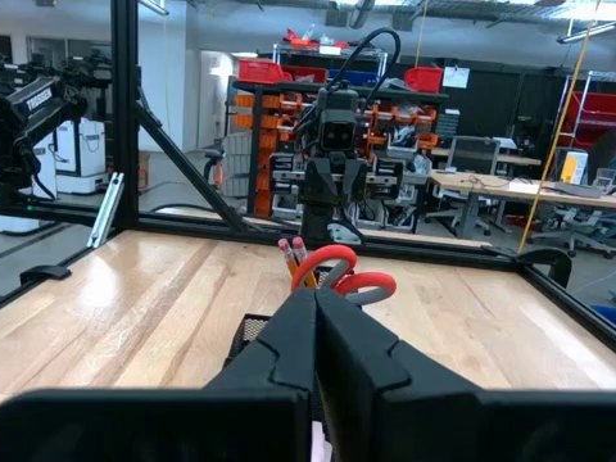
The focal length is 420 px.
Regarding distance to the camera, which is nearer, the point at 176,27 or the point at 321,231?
the point at 321,231

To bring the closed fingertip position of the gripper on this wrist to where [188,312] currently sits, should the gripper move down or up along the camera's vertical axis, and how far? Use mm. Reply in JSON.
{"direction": "down", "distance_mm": 80}

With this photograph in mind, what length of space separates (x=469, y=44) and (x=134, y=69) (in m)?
4.594

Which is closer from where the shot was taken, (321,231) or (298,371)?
(298,371)

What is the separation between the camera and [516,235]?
401.0cm

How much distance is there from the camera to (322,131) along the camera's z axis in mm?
567

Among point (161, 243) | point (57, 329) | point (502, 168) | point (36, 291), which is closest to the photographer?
point (57, 329)

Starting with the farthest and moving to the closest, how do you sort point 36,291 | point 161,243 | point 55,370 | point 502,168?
point 502,168
point 161,243
point 36,291
point 55,370

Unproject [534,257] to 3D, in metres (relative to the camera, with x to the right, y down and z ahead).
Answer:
(0.395, 0.046, 0.765)

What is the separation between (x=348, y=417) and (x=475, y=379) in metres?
0.416

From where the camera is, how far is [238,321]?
49.0 centimetres

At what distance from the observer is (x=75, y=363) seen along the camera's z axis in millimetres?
372

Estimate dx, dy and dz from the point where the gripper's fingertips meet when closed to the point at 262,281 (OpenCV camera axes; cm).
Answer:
(-6.8, 5.5, 49.4)

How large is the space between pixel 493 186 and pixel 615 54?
3364mm

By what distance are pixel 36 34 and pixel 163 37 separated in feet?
4.281

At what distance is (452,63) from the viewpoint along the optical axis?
4.289 metres

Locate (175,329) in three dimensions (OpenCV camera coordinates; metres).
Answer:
(-0.149, 0.110, 0.453)

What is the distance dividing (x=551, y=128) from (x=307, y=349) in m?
4.852

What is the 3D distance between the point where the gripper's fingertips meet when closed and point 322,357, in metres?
0.022

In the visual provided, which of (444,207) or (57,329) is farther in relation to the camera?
(444,207)

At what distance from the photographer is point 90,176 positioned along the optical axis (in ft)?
11.929

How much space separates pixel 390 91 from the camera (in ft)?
7.252

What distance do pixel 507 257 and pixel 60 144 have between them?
147.32 inches

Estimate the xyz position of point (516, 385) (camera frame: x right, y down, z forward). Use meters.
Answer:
(0.208, 0.156, 0.435)

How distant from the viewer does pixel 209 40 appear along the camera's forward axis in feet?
14.779

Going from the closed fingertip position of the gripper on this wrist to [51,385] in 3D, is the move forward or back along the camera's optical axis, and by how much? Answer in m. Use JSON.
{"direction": "forward", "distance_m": 0.231}

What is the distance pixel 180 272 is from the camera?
59.9cm
